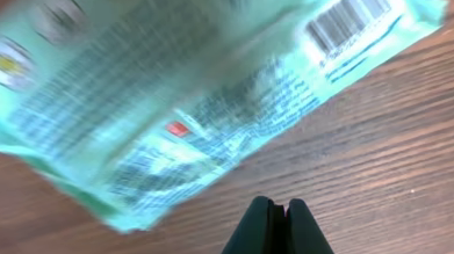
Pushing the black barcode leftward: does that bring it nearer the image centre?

yes

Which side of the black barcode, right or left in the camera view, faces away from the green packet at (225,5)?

right

